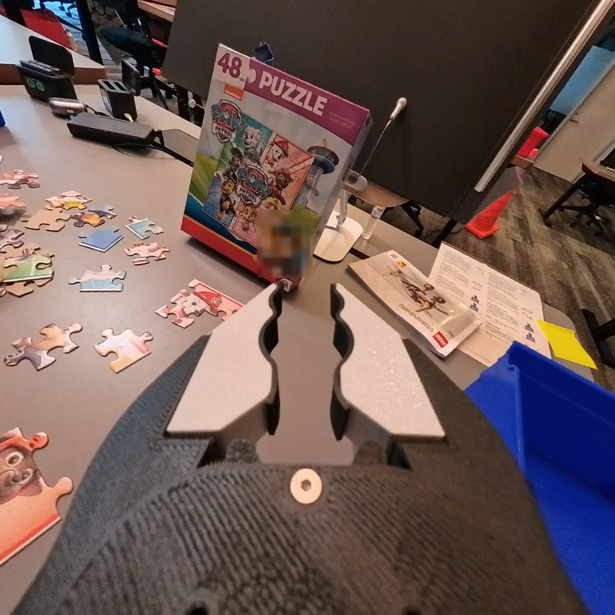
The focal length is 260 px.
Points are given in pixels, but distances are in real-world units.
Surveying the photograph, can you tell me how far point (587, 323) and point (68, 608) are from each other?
281.5cm

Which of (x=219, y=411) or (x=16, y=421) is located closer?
(x=219, y=411)

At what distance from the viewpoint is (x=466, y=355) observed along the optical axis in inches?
14.41

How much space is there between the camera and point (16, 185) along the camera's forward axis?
1.165 feet

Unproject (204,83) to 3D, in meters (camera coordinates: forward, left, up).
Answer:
(0.351, 0.140, 0.305)

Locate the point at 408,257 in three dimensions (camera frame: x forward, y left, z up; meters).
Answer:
(0.501, -0.196, 0.097)

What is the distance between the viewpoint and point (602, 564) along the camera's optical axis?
0.232 metres

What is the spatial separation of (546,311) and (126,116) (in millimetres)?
962

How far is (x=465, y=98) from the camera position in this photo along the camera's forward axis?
26.5 cm

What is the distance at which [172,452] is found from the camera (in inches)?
2.32

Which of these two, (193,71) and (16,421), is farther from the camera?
(193,71)

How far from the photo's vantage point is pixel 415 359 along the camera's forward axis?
8.4 cm

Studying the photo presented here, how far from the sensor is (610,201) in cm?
313.1

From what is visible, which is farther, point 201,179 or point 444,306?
point 444,306

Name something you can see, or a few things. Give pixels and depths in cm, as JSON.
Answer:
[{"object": "puzzle box", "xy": [266, 159], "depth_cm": 29.2}]

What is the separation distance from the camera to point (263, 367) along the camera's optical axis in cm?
8.1

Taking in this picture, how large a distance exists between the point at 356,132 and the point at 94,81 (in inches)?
33.27

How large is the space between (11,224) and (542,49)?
1.949ft
